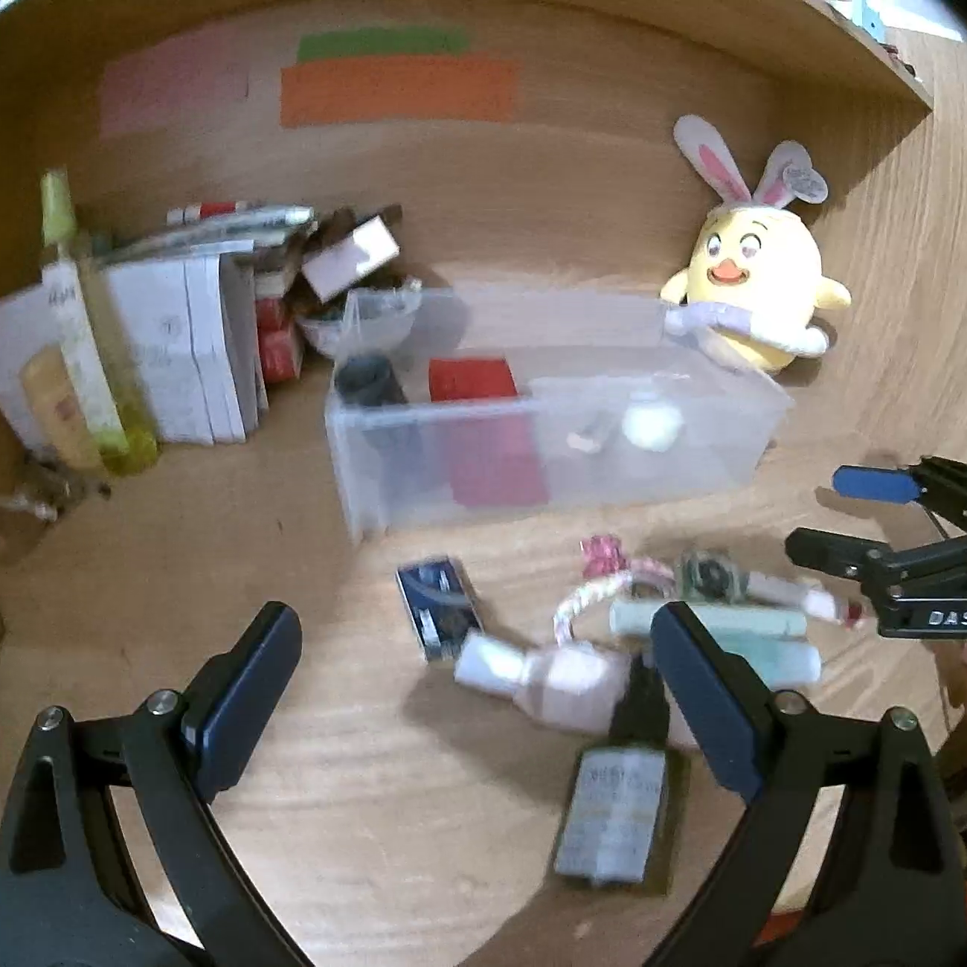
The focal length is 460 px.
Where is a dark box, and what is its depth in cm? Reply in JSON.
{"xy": [440, 607], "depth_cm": 19.5}
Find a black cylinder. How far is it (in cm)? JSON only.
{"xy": [366, 380], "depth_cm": 18.0}
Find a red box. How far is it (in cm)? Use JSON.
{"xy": [477, 387], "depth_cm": 29.8}
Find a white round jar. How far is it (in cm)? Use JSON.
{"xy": [652, 425], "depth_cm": 21.6}
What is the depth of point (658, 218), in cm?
40.4
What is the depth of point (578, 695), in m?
0.16
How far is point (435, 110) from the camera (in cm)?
29.9
